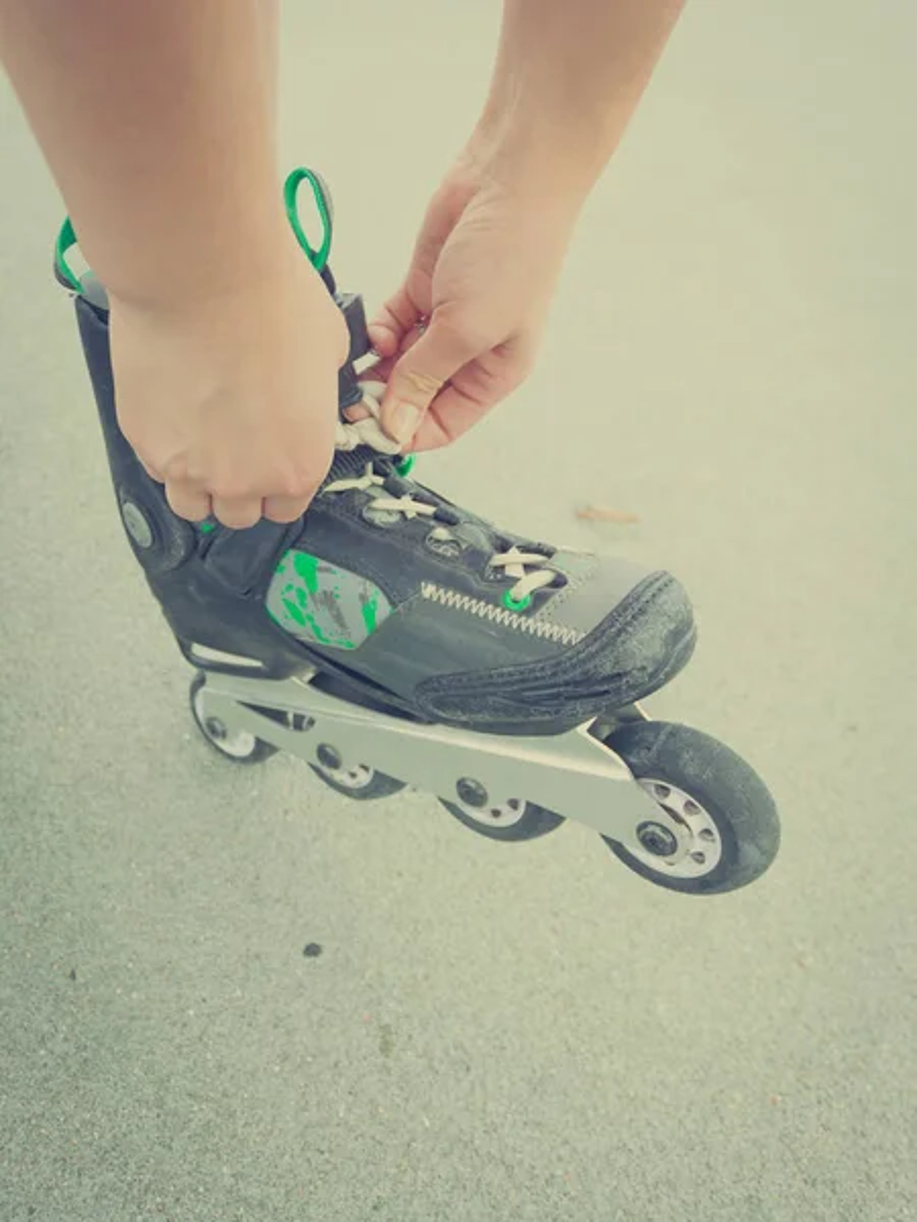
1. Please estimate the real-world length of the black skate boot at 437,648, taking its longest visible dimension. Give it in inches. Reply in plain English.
The real-world length of the black skate boot at 437,648 comes to approximately 15.9 in.
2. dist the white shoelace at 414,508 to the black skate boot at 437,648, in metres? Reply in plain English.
The straight-line distance between the white shoelace at 414,508 and the black skate boot at 437,648 is 0.067 m.
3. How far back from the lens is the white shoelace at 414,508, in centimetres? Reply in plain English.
The white shoelace at 414,508 appears at a camera distance of 66.9 cm.
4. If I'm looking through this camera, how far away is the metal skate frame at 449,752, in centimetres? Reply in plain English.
The camera sees the metal skate frame at 449,752 at a depth of 67.5 cm.
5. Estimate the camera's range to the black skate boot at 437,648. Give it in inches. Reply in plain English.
The distance from the camera to the black skate boot at 437,648 is 25.5 in.
